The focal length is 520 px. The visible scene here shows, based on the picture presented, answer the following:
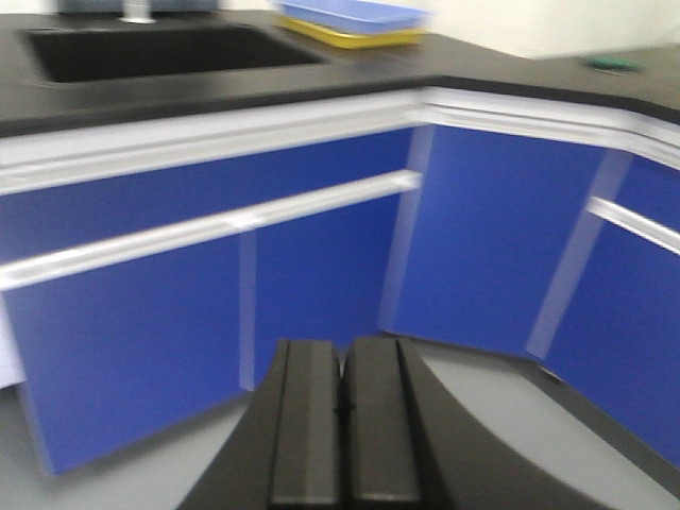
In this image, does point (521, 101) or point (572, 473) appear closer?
point (521, 101)

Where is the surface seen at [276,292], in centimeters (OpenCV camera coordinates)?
(-12.5, 11.5, 107.4)

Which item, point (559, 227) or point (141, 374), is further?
point (559, 227)

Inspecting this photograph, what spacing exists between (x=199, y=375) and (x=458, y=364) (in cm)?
68.1

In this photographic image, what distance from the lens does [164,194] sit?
0.823 meters

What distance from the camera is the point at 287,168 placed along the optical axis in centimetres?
93.3

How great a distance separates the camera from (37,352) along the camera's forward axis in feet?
2.721

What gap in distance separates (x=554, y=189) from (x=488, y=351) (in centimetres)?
46.9

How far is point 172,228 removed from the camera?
0.862 meters

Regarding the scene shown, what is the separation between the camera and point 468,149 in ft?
3.536

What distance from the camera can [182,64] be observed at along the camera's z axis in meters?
1.210

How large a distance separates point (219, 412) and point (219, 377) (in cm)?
14.6

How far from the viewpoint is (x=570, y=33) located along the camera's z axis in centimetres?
117.8

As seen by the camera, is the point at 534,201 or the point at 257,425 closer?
the point at 257,425

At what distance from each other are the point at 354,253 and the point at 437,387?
1056mm

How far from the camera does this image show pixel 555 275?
3.889 feet

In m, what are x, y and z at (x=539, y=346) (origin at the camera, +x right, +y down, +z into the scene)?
(0.491, 0.270, 1.290)

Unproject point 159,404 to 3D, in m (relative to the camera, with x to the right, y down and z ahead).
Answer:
(-0.351, 0.332, 1.045)

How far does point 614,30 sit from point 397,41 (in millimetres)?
538

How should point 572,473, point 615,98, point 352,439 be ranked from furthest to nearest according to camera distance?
1. point 572,473
2. point 615,98
3. point 352,439

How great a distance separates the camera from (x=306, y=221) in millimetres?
1022

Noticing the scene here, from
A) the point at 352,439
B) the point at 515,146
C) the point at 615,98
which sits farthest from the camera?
the point at 515,146

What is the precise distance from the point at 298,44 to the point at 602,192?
2.304ft
